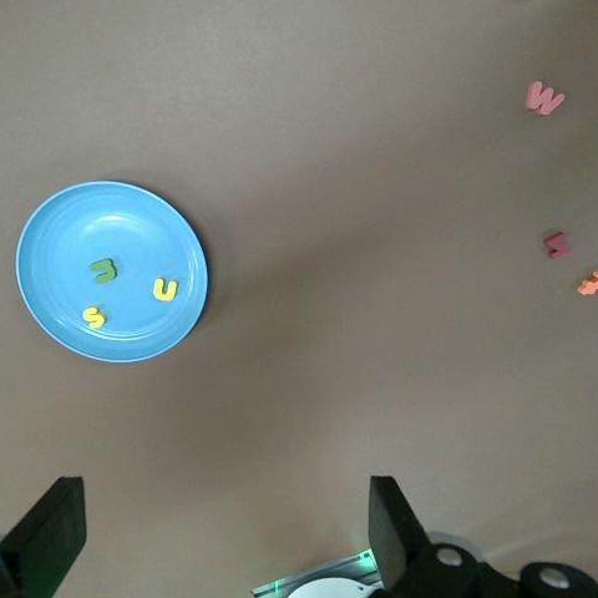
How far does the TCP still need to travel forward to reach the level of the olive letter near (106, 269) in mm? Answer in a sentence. I'd say 359mm.
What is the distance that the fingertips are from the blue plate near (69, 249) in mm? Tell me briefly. 415mm away.
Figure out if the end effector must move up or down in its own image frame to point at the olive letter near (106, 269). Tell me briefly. Should be up.
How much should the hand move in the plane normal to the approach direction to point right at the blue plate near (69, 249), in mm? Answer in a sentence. Move the gripper 193mm left and 90mm up.
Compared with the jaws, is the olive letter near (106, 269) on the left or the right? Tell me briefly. Going by the photo, left.
